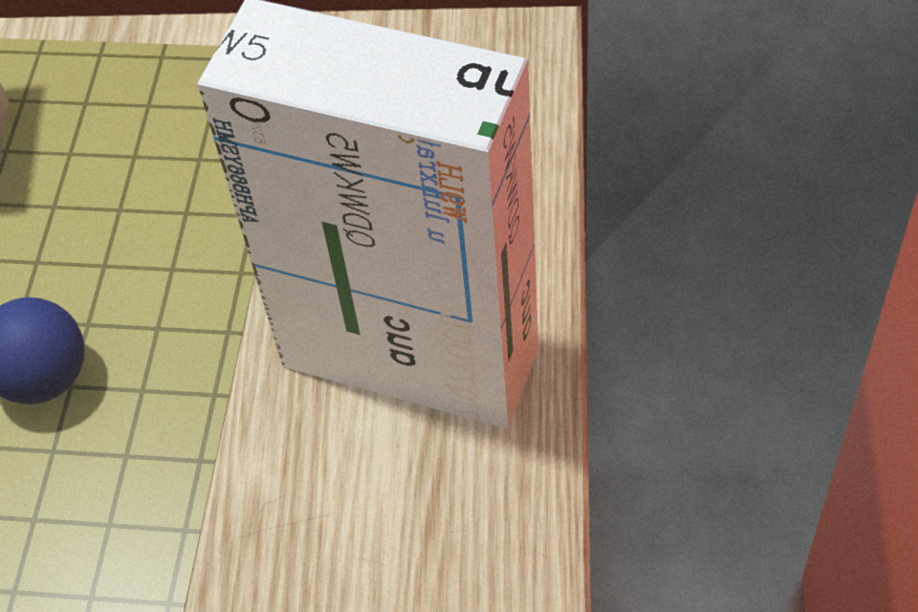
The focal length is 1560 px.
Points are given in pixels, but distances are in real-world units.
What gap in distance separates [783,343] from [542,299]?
77.5cm

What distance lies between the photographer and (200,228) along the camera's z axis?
2.070ft

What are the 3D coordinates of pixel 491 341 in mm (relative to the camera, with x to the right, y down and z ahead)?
(11, 12, 523)

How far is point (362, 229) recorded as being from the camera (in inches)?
19.40

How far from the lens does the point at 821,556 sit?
3.681ft

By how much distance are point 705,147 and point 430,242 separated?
101.1 cm

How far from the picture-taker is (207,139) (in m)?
0.66

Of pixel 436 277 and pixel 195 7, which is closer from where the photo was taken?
pixel 436 277

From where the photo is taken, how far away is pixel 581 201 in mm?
629

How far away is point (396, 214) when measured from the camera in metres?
0.48

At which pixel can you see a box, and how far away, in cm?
(382,204), 47.7 cm

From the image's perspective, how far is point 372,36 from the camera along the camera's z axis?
463 millimetres

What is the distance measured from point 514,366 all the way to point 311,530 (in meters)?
0.09

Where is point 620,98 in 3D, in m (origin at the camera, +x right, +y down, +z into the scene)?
(0.155, -0.200, 1.499)

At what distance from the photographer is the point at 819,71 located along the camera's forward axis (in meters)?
1.50

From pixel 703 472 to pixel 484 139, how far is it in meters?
0.88

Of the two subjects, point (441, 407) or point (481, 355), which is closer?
point (481, 355)

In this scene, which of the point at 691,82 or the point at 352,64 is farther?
the point at 691,82
